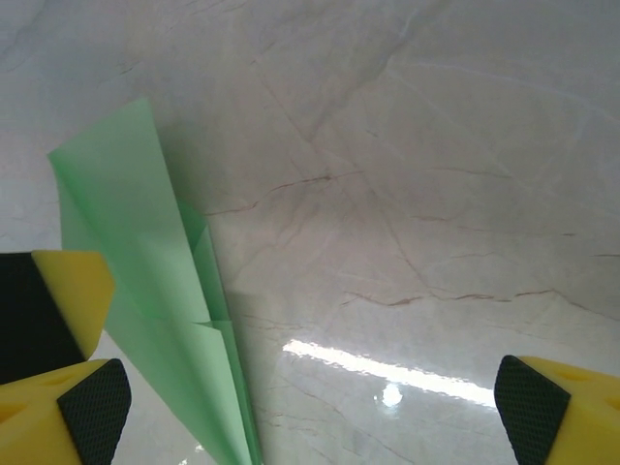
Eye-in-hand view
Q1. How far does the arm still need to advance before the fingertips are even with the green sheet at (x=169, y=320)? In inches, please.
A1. roughly 3.0 inches

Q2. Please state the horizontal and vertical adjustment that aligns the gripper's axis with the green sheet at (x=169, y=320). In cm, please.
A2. left by 6.7 centimetres, then down by 4.4 centimetres

